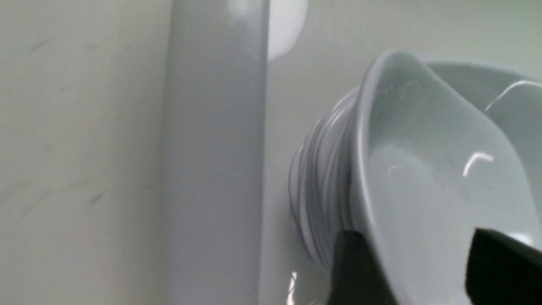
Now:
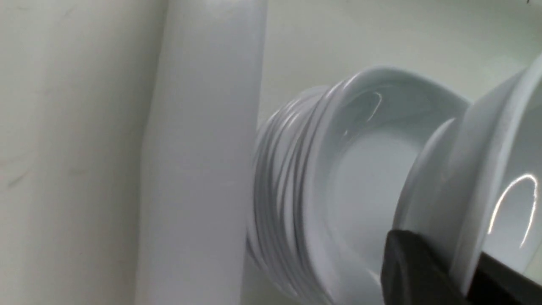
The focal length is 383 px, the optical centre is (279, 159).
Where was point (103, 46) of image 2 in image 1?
[162, 73]
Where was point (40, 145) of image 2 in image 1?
[109, 168]
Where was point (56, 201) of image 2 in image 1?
[124, 219]
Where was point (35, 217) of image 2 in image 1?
[106, 235]
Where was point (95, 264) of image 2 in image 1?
[160, 281]
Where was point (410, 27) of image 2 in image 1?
[485, 14]
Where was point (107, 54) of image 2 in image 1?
[165, 81]
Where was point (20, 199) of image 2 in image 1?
[92, 219]
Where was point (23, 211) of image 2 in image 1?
[95, 230]
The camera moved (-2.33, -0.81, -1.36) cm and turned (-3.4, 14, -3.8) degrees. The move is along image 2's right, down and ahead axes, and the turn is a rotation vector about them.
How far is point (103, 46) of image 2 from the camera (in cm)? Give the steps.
Match in image 1: (162, 73)
Lens distortion: small
With the camera's turn undone = (162, 73) rotated by (3.4, -14, 3.8) degrees = (54, 25)
Parallax in x = 54 - 103 = -49 px
Pixels from centre = 54 - 279 = -225 px
Depth = (focal length * move right - pixels from centre * move ahead) / parallax = (383 * (-2.33) - (-225) * (-1.36)) / (-49) = (-892.39 - 306) / (-49) = -1198.39 / (-49) = 24.5 cm
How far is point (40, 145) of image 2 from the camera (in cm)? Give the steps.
Match in image 1: (109, 168)
Lens distortion: small
With the camera's turn undone = (109, 168) rotated by (3.4, -14, 3.8) degrees = (-19, 128)
Parallax in x = -19 - 40 = -59 px
Pixels from centre = -19 - 279 = -298 px
Depth = (focal length * move right - pixels from centre * move ahead) / parallax = (383 * (-2.33) - (-298) * (-1.36)) / (-59) = (-892.39 - 405.28) / (-59) = -1297.67 / (-59) = 22.0 cm
